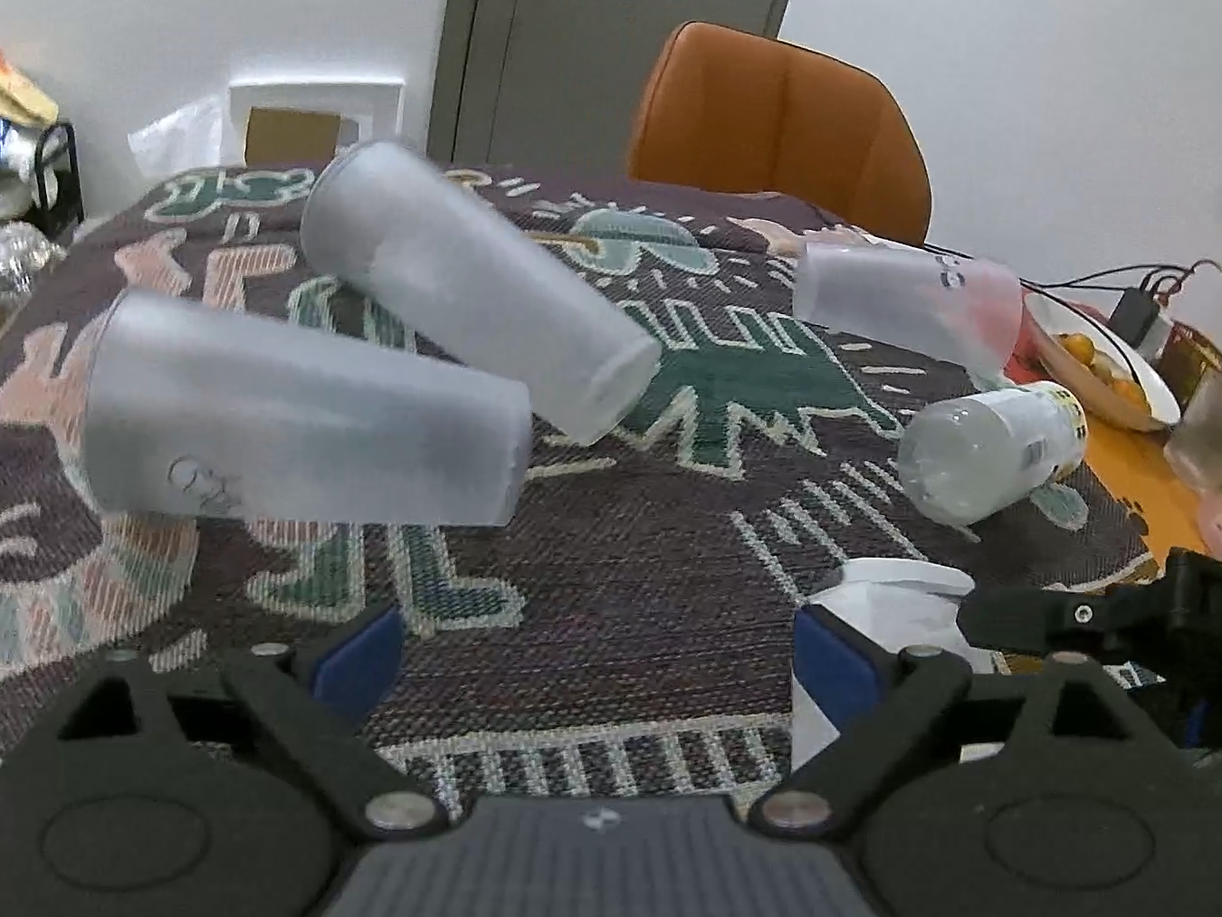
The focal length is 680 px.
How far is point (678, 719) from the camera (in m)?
0.21
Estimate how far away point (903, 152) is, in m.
0.81
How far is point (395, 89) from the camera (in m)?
1.41
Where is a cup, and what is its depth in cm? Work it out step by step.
Position in the image: (386, 222)
Opposite edges: (440, 346), (517, 230)
Apparent span = sqrt((517 - 440)^2 + (346 - 230)^2) = 139 px
Physical span: about 6.2 cm
Distance = focal length * physical span / apparent span = 680 * 6.2 / 139 = 30.3 cm
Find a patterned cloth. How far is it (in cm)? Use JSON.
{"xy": [607, 642], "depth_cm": 22.4}
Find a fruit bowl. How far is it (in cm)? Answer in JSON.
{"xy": [1091, 393], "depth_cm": 46.3}
